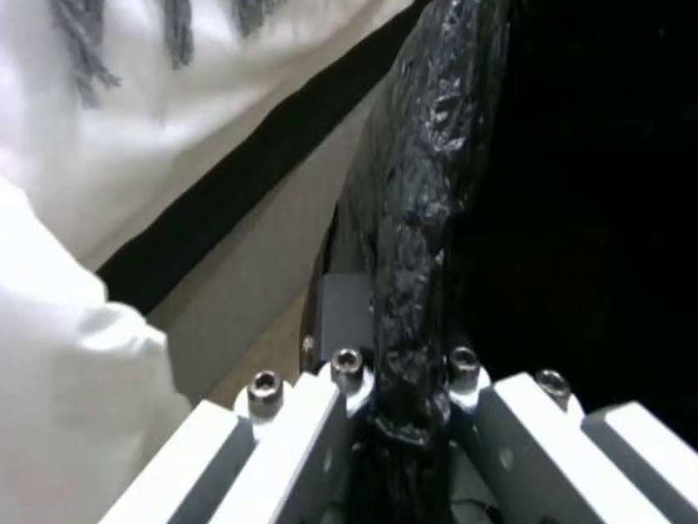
> Distance of pixel (194, 231) from the lens?
about 423 mm
> Distance of pixel (164, 479) from the lens?
about 69 mm
> Distance of pixel (84, 230) from the lens?
about 295 mm
> Distance of pixel (276, 158) from the lens?
about 500 mm
> Distance of pixel (261, 494) from the lens?
about 67 mm
> Distance of pixel (307, 409) from the lens?
about 83 mm
